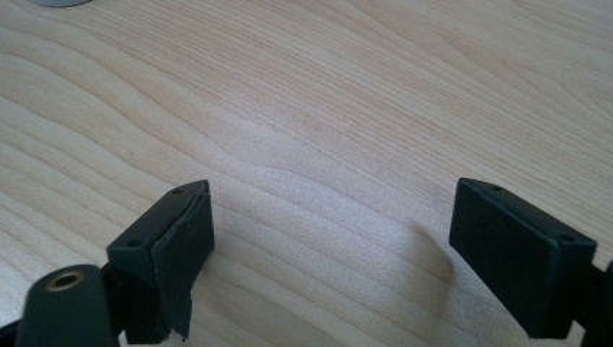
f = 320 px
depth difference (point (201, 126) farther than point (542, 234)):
62 millimetres
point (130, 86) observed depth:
131 millimetres
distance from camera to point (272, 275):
99 millimetres
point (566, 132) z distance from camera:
134 millimetres
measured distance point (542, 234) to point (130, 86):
147 millimetres
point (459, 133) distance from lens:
130 millimetres
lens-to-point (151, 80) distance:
133 millimetres
